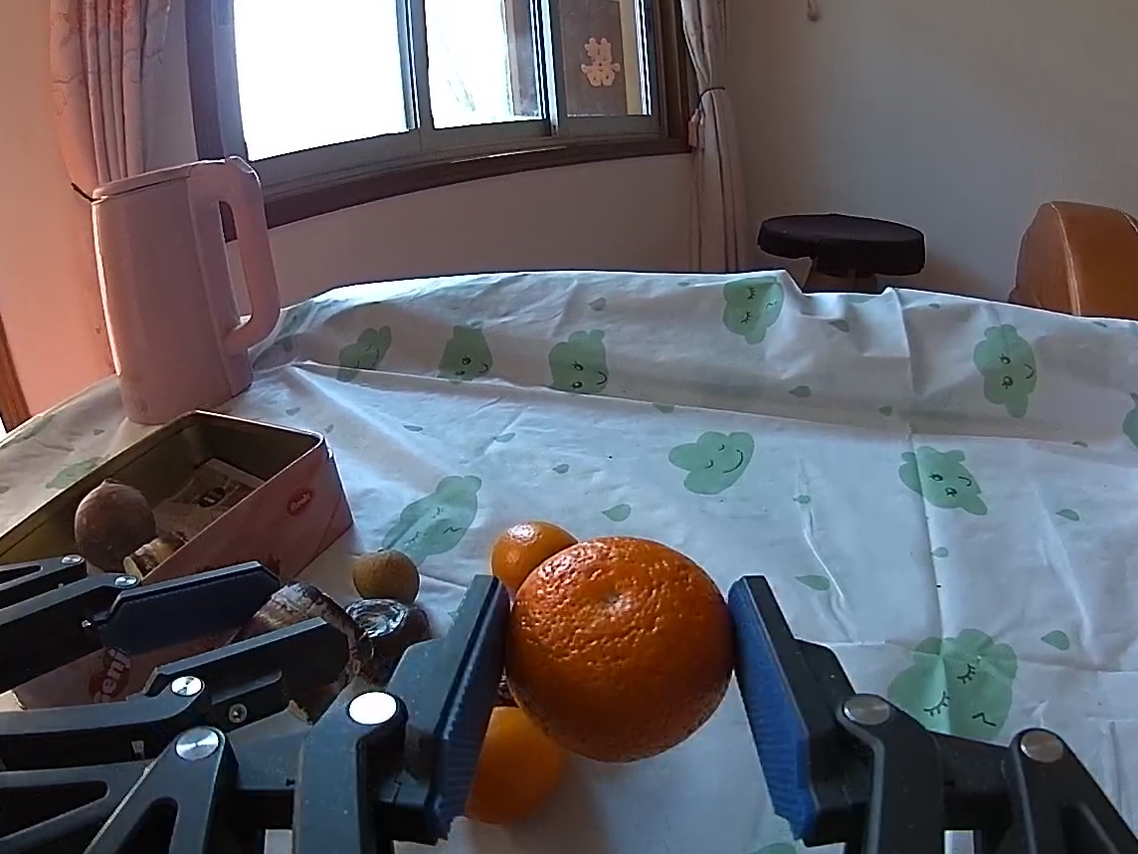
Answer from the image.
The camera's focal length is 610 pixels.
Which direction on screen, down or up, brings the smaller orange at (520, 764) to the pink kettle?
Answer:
up
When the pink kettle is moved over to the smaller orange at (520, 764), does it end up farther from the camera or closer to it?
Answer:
closer
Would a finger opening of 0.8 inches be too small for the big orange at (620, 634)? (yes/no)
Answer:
yes
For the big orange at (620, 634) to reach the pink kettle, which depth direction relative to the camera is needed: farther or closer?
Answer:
farther
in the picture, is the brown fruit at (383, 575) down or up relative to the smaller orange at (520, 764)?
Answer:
up
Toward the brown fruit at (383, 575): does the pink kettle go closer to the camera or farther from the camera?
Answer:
closer
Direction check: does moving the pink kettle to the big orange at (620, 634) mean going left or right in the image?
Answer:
right
